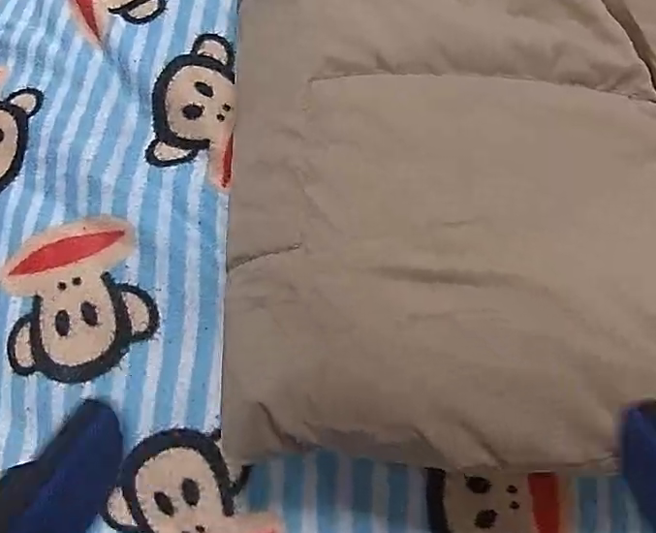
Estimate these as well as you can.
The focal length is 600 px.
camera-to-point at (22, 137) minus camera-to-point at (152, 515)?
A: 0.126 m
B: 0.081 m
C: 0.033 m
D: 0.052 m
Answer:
D
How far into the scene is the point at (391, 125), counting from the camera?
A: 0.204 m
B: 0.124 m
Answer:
A
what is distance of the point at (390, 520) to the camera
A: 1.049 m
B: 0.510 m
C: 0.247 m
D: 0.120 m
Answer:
C
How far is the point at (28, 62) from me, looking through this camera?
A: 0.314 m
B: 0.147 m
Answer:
A
